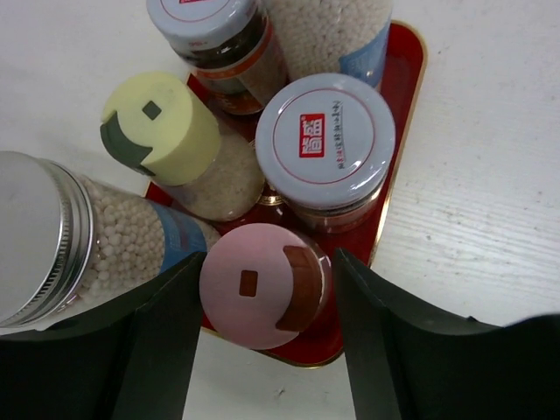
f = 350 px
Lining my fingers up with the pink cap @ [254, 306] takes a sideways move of 0.004 m to the left.
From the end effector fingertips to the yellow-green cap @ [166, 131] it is 0.072 m.
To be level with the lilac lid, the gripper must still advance 0.039 m.
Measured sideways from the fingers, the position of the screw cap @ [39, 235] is 0.070 m to the left.
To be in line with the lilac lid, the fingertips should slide 0.025 m to the right.
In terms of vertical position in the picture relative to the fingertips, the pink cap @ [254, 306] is further down.
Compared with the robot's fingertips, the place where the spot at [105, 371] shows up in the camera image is lower.
